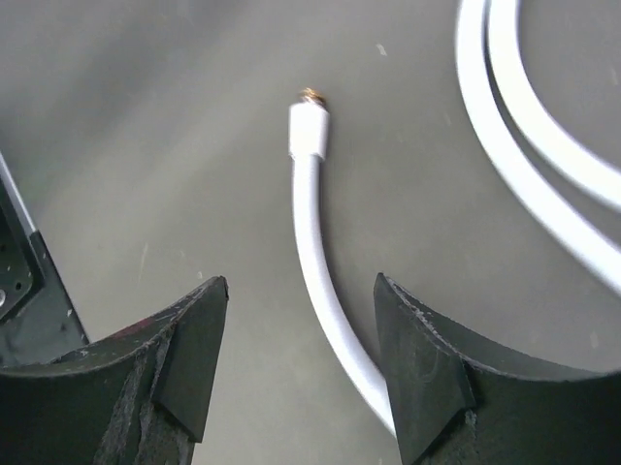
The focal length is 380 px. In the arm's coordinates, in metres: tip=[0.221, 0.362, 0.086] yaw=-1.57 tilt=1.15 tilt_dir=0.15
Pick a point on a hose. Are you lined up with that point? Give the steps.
Hose: at (321, 272)
Where the gripper would land if lowered straight down: (341, 300)
Offset right in the image ≈ -0.010 m
Offset up in the image ≈ 0.015 m
Image right, in the arm's axes = (cos(yaw), sin(yaw)) = (cos(-1.57), sin(-1.57)) = (0.001, -1.000)
Image up, in the arm's axes = (-sin(yaw), cos(yaw)) = (1.000, 0.001)
Move = offset right × image right + offset up × image up = -0.010 × (0.001, -1.000) + 0.015 × (1.000, 0.001) = (0.015, 0.010) m
Target = tip + move = (0.221, 0.362) + (0.015, 0.010) = (0.236, 0.372) m
Length of the move = √(0.015² + 0.010²) = 0.018 m
Lined up (within 0.02 m)? 0.018 < 0.02, so yes
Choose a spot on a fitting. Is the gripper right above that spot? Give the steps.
Fitting: at (310, 126)
Where the gripper would land if lowered straight down: (341, 300)
Offset right in the image ≈ -0.014 m
Offset up in the image ≈ 0.103 m
Image right, in the arm's axes = (cos(yaw), sin(yaw)) = (cos(-1.57), sin(-1.57)) = (0.001, -1.000)
Image up, in the arm's axes = (-sin(yaw), cos(yaw)) = (1.000, 0.001)
Move = offset right × image right + offset up × image up = -0.014 × (0.001, -1.000) + 0.103 × (1.000, 0.001) = (0.103, 0.014) m
Target = tip + move = (0.221, 0.362) + (0.103, 0.014) = (0.324, 0.376) m
Length of the move = √(0.103² + 0.014²) = 0.104 m
Lined up (within 0.02 m)? 0.104 ≥ 0.02, so no
